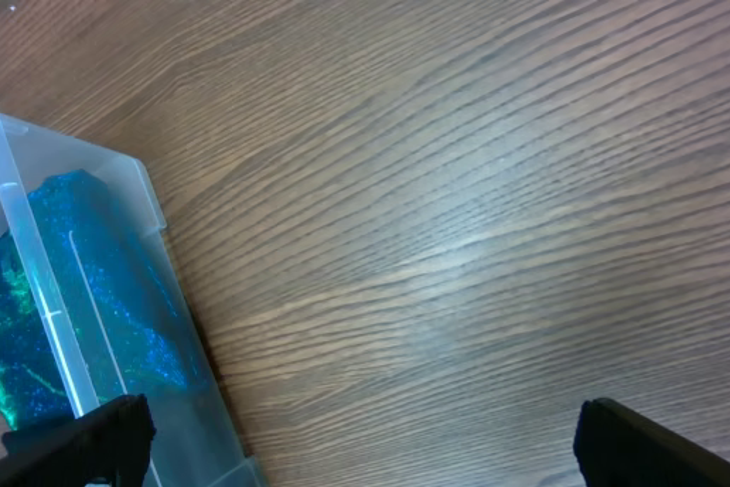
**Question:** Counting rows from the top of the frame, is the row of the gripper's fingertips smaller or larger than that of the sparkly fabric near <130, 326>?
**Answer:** larger

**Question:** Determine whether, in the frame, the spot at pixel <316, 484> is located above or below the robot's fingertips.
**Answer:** below

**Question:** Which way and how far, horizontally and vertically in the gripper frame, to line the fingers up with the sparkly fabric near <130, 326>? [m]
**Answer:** 0.163 to the left, 0.107 down

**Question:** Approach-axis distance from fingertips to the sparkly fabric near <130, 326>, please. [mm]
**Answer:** 195

